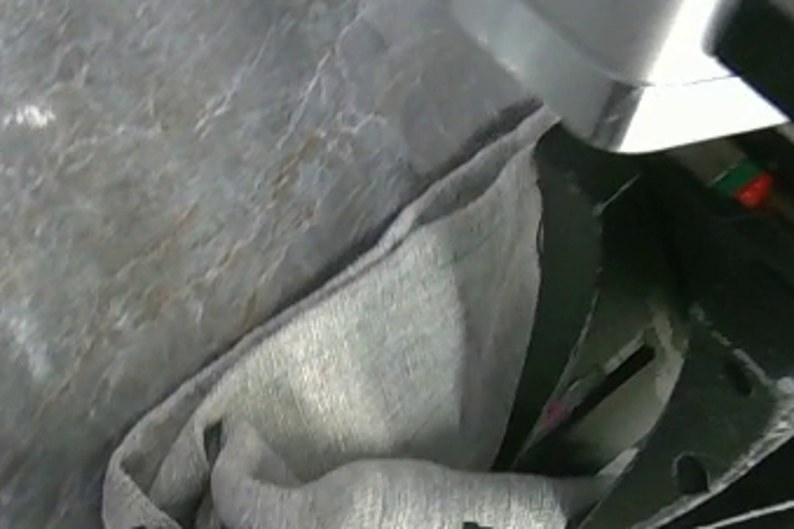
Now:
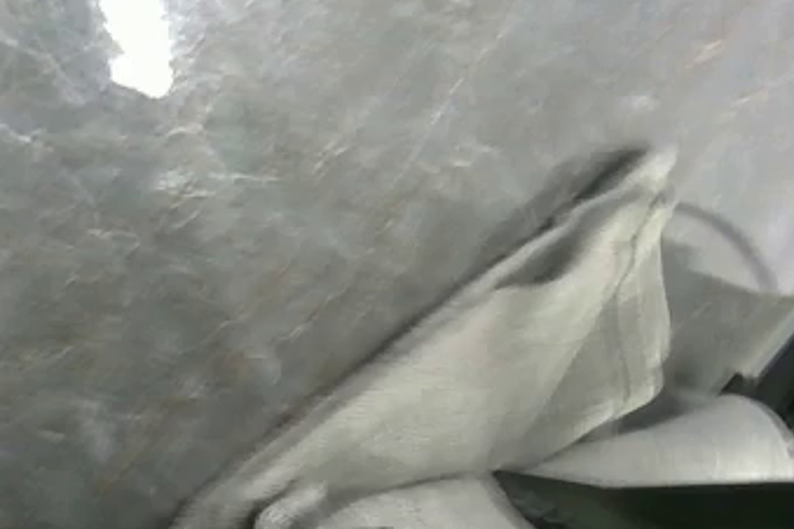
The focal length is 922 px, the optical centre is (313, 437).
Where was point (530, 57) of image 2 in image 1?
[396, 36]
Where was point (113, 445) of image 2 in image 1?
[48, 364]
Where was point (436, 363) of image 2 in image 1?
[362, 313]
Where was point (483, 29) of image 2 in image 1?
[340, 10]
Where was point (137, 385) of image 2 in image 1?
[60, 309]
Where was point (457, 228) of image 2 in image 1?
[359, 189]
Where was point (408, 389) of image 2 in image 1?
[337, 336]
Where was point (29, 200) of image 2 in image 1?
out of view
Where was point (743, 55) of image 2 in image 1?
hidden
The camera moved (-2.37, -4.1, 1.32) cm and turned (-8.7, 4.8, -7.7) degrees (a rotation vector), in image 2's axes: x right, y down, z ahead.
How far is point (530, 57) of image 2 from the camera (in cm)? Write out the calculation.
Same point in image 1: (396, 36)
Lens distortion: small
Corrected for the turn = (396, 36) rotated by (8.7, -4.8, 7.7) degrees = (389, -129)
Parallax in y = -129 - 57 = -186 px
Pixels from centre = -129 - 437 = -566 px
Depth = (focal length * move down - pixels from centre * move ahead) / parallax = (922 * (-4.1) - (-566) * 1.32) / (-186) = (-3780.2 - (-747.12)) / (-186) = -3033.08 / (-186) = 16.3 cm
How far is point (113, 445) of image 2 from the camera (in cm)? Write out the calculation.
Same point in image 1: (48, 364)
Lens distortion: small
Corrected for the turn = (48, 364) rotated by (8.7, -4.8, 7.7) degrees = (-24, 174)
Parallax in y = 174 - 445 = -271 px
Pixels from centre = 174 - 437 = -263 px
Depth = (focal length * move down - pixels from centre * move ahead) / parallax = (922 * (-4.1) - (-263) * 1.32) / (-271) = (-3780.2 - (-347.16)) / (-271) = -3433.04 / (-271) = 12.7 cm
